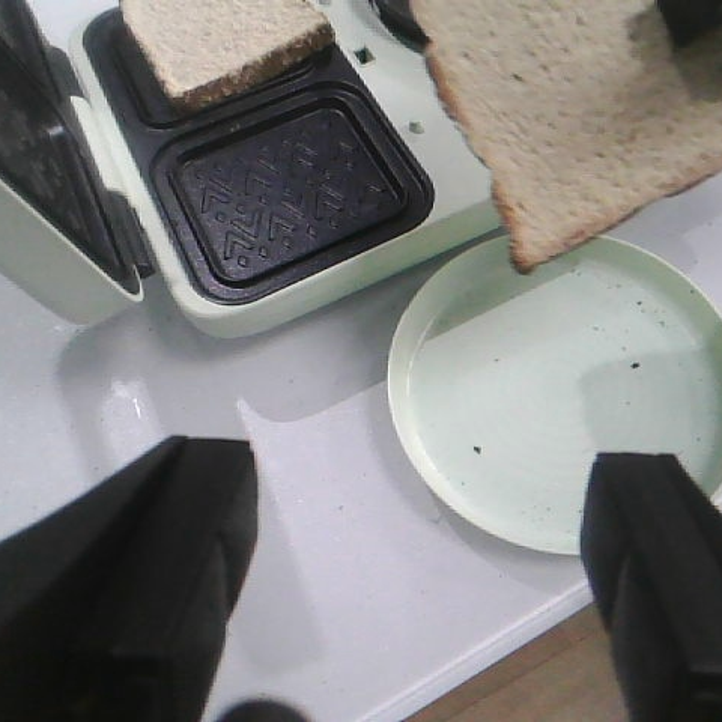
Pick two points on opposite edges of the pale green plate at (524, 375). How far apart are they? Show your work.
True span ≈ 18.3 cm
Edges: (408, 452), (718, 314)
Span in pixels = √((718 - 408)² + (452 - 314)²) = 339 px
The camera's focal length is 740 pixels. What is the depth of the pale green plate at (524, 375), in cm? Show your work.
Distance from the camera = focal length × true span / span in pixels = 740 × 18.3 / 339 = 39.9 cm
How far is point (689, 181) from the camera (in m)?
0.249
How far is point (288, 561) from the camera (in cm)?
36.4
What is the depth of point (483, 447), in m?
0.384
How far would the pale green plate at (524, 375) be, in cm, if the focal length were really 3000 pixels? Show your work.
Distance from the camera = focal length × true span / span in pixels = 3000 × 18.3 / 339 = 161.9 cm
